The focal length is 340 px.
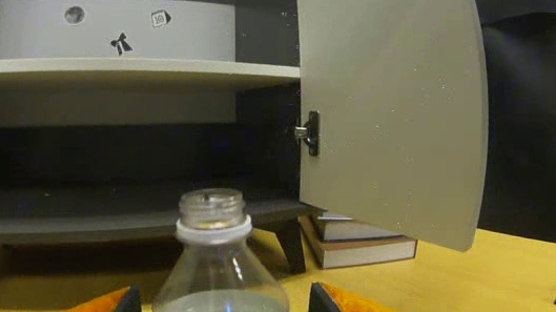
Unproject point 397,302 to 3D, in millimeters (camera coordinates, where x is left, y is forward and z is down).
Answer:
(-165, 388, 218)

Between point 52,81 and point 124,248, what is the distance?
34.6 cm

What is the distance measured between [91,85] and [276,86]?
278 mm

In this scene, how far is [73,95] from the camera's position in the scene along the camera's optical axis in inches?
19.50

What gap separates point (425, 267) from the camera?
482 mm

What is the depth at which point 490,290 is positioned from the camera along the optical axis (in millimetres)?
383

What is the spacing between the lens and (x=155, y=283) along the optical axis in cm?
42.8

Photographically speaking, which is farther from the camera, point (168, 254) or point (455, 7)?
point (168, 254)

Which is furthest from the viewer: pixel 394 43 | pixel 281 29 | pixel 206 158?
pixel 206 158

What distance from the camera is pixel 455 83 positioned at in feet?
0.80

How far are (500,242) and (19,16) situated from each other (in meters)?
1.04

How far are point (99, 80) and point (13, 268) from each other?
36.6 cm

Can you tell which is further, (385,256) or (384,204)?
(385,256)

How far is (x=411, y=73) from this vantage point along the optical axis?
0.930 feet

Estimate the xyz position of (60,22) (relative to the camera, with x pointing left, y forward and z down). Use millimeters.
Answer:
(383, 466, -274)

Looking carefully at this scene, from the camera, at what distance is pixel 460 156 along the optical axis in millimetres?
248

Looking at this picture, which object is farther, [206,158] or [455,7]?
[206,158]

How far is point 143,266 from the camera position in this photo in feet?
1.55

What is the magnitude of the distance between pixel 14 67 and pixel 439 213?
434mm

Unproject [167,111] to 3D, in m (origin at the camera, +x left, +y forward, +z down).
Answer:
(0.204, 0.595, -0.093)

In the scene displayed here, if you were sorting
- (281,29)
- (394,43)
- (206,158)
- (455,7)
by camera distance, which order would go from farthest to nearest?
1. (206,158)
2. (281,29)
3. (394,43)
4. (455,7)

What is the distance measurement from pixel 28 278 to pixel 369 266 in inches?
20.64

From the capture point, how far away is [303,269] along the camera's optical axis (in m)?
0.48
